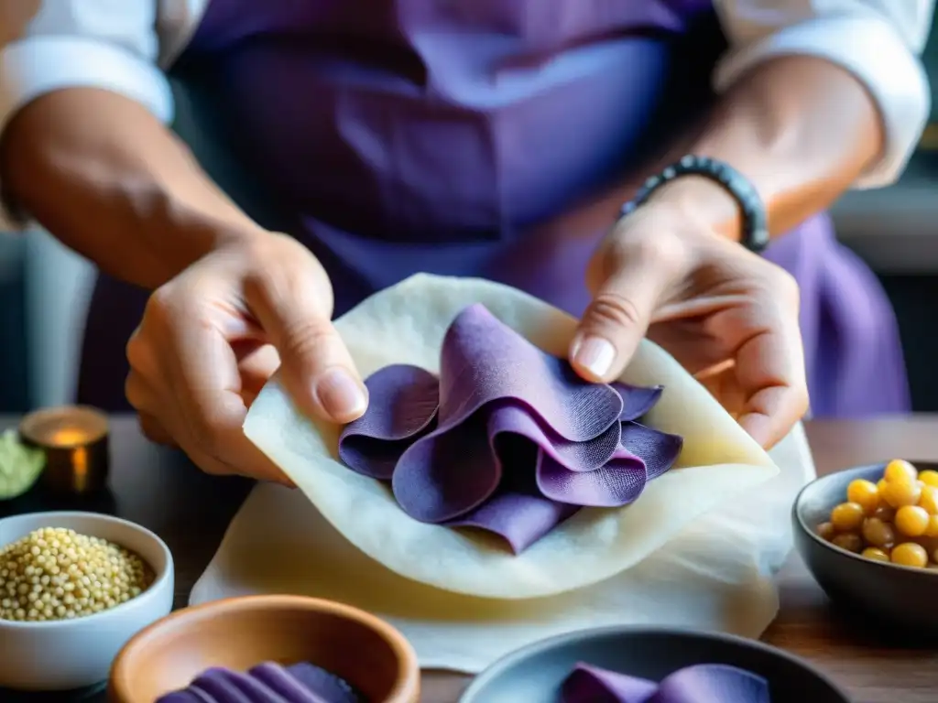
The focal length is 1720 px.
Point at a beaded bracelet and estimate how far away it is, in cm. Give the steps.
Location: (729, 184)
Endpoints: (652, 177), (767, 218)
Apparent size = √((767 - 652)² + (218 - 177)²) = 122 px
Real size ≈ 7.0 cm
Distance = focal length · real size / apparent size = 1720 · 7.0 / 122 = 98.7 cm
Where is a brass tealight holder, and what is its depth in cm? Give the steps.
Location: (70, 447)
Endpoints: (44, 408), (101, 490)
Apparent size = √((101 - 44)² + (490 - 408)²) = 100 px
Real size ≈ 5.1 cm
Distance = focal length · real size / apparent size = 1720 · 5.1 / 100 = 87.7 cm
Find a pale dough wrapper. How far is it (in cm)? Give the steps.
Location: (473, 555)
Endpoints: (247, 416), (777, 472)
Apparent size = √((777 - 247)² + (472 - 416)²) = 533 px
Real size ≈ 24.0 cm
Distance = focal length · real size / apparent size = 1720 · 24.0 / 533 = 77.4 cm
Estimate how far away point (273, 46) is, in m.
1.041
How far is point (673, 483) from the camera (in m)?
0.775
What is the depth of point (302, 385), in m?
0.801
